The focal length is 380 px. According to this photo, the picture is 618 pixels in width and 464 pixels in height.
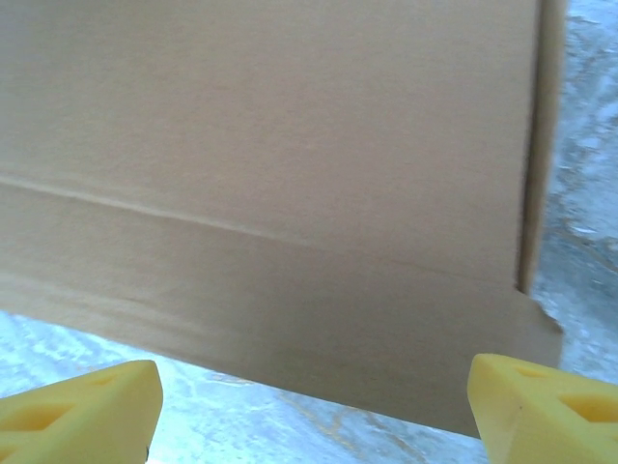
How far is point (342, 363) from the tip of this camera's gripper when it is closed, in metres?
0.095

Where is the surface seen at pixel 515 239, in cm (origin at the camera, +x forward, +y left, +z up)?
(18.8, -10.3, -0.3)

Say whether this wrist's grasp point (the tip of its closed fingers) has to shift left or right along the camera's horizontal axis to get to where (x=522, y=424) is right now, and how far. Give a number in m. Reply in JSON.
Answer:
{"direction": "right", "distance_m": 0.040}

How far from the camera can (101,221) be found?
0.706 feet

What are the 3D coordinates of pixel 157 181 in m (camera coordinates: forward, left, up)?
(0.218, 0.088, 0.030)

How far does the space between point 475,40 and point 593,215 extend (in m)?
0.117

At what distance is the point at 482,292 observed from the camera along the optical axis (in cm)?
18.4

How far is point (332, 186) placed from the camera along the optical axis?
8.12 inches

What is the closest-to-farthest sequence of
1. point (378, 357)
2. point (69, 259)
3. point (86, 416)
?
point (86, 416)
point (378, 357)
point (69, 259)

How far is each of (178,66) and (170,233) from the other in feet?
0.359

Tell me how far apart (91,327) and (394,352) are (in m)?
0.159

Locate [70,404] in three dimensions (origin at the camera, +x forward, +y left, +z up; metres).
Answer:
(0.070, 0.045, -0.032)

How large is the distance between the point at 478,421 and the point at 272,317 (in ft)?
0.387

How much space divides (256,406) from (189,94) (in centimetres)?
18.3

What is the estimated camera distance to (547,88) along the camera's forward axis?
0.211 m

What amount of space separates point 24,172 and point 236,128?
134 millimetres

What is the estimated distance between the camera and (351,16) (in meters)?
0.232

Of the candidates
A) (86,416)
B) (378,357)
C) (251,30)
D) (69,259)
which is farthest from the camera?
(251,30)

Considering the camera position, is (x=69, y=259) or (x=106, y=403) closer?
(x=106, y=403)

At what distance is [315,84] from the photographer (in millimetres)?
223

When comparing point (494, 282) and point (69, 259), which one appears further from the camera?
point (69, 259)

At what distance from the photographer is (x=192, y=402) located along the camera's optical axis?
18.5cm

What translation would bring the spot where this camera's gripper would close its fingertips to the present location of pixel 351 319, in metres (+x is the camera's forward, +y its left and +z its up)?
(0.095, -0.019, -0.008)

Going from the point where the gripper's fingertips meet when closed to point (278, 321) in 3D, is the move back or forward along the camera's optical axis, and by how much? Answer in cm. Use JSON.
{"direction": "forward", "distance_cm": 9.8}

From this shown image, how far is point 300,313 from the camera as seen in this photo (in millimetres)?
191

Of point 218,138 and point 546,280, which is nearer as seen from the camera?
point 546,280

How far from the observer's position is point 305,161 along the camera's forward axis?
0.694 ft
